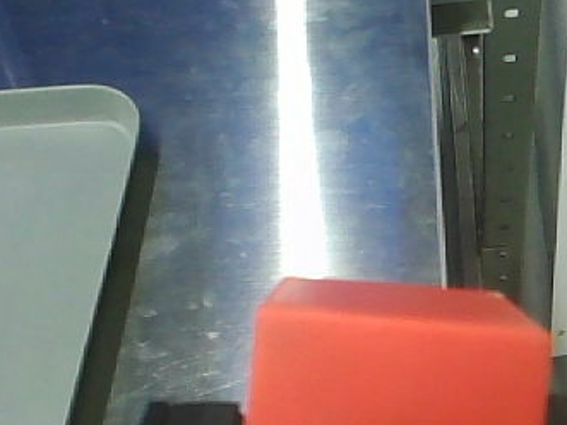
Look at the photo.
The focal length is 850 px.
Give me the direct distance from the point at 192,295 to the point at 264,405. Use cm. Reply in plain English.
The point at 192,295 and the point at 264,405 sit about 26.1 cm from each other.
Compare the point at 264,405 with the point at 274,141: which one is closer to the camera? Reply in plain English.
Weighing the point at 264,405 against the point at 274,141 for camera distance, the nearer is the point at 264,405.
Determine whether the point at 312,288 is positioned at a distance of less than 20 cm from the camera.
Yep.
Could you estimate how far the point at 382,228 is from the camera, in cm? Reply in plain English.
The point at 382,228 lies at roughly 35.5 cm from the camera.
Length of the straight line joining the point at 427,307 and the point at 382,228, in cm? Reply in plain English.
The actual distance between the point at 427,307 and the point at 382,228 is close to 25.7 cm.
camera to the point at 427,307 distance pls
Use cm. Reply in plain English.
The point at 427,307 has a depth from the camera of 9.9 cm.
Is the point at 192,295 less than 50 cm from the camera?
Yep.
